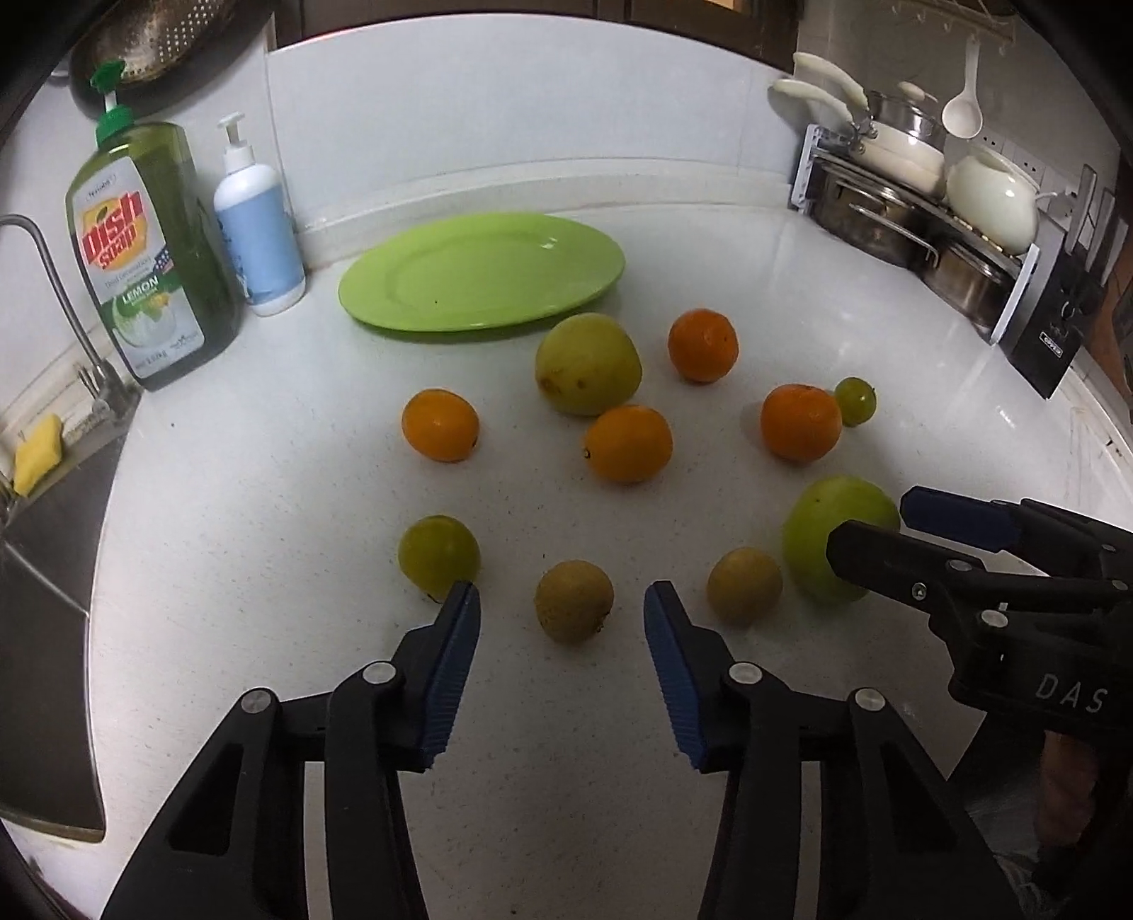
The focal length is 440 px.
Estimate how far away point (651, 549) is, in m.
0.171
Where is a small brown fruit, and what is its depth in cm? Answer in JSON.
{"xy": [573, 602], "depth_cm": 13.3}
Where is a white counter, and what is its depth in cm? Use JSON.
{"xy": [282, 566], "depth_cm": 16.0}
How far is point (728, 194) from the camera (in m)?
0.502
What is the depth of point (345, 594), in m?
0.155
